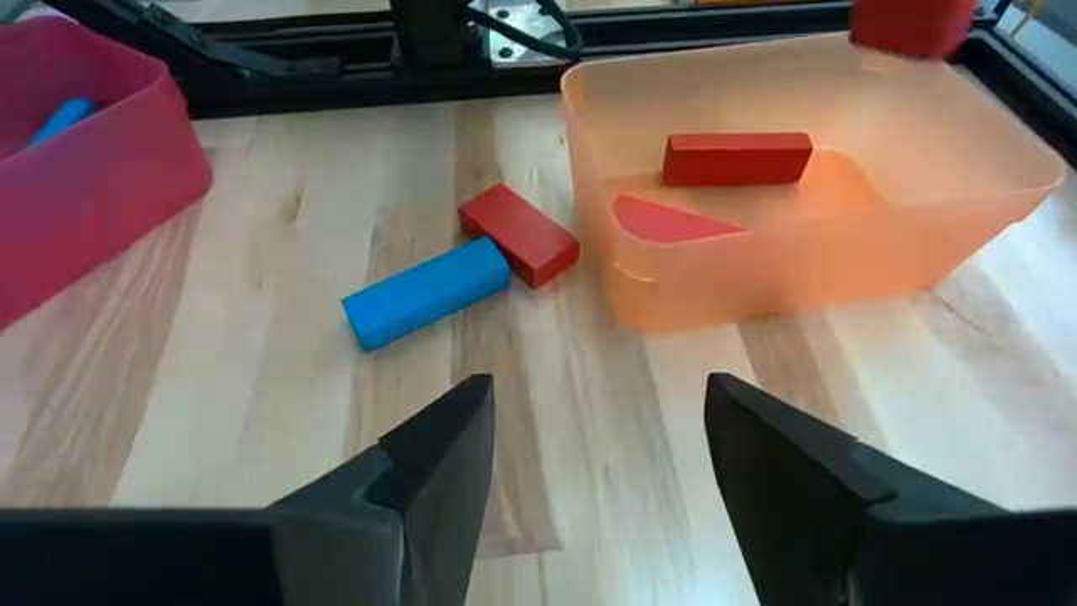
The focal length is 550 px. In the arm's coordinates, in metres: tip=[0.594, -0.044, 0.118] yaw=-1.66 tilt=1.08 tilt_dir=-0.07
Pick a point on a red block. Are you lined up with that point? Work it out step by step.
Red block: pixel (541, 246)
Going straight down, the gripper lands at: (587, 564)
Error right in the image ≈ -0.016 m
Error up in the image ≈ 0.139 m
Image right, in the arm's axes = (cos(yaw), sin(yaw)) = (cos(-1.66), sin(-1.66)) = (-0.089, -0.996)
Image up, in the arm's axes = (-sin(yaw), cos(yaw)) = (0.996, -0.089)
Move = error right × image right + error up × image up = -0.016 × (-0.089, -0.996) + 0.139 × (0.996, -0.089) = (0.140, 0.004) m
Target = tip + move = (0.594, -0.044) + (0.140, 0.004) = (0.734, -0.040) m
Distance to move = √(0.140² + 0.004²) = 0.140 m
Lined up (within 0.02 m)? 0.140 ≥ 0.02, so no
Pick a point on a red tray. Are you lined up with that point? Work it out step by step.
Red tray: pixel (98, 184)
Going straight down, the gripper lands at: (587, 564)
Error right in the image ≈ -0.231 m
Error up in the image ≈ 0.157 m
Image right, in the arm's axes = (cos(yaw), sin(yaw)) = (cos(-1.66), sin(-1.66)) = (-0.089, -0.996)
Image up, in the arm's axes = (-sin(yaw), cos(yaw)) = (0.996, -0.089)
Move = error right × image right + error up × image up = -0.231 × (-0.089, -0.996) + 0.157 × (0.996, -0.089) = (0.177, 0.216) m
Target = tip + move = (0.594, -0.044) + (0.177, 0.216) = (0.771, 0.172) m
Distance to move = √(0.177² + 0.216²) = 0.279 m
Lined up (within 0.02 m)? 0.279 ≥ 0.02, so no
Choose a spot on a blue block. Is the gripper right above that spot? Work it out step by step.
Blue block: pixel (401, 303)
Going straight down, the gripper lands at: (587, 564)
Error right in the image ≈ -0.080 m
Error up in the image ≈ 0.105 m
Image right, in the arm's axes = (cos(yaw), sin(yaw)) = (cos(-1.66), sin(-1.66)) = (-0.089, -0.996)
Image up, in the arm's axes = (-sin(yaw), cos(yaw)) = (0.996, -0.089)
Move = error right × image right + error up × image up = -0.080 × (-0.089, -0.996) + 0.105 × (0.996, -0.089) = (0.112, 0.070) m
Target = tip + move = (0.594, -0.044) + (0.112, 0.070) = (0.706, 0.026) m
Distance to move = √(0.112² + 0.070²) = 0.132 m
Lined up (within 0.02 m)? 0.132 ≥ 0.02, so no
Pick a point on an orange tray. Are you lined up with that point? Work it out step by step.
Orange tray: pixel (933, 169)
Going straight down, the gripper lands at: (587, 564)
Error right in the image ≈ 0.184 m
Error up in the image ≈ 0.178 m
Image right, in the arm's axes = (cos(yaw), sin(yaw)) = (cos(-1.66), sin(-1.66)) = (-0.089, -0.996)
Image up, in the arm's axes = (-sin(yaw), cos(yaw)) = (0.996, -0.089)
Move = error right × image right + error up × image up = 0.184 × (-0.089, -0.996) + 0.178 × (0.996, -0.089) = (0.161, -0.199) m
Target = tip + move = (0.594, -0.044) + (0.161, -0.199) = (0.755, -0.243) m
Distance to move = √(0.161² + (-0.199)²) = 0.256 m
Lined up (within 0.02 m)? 0.256 ≥ 0.02, so no
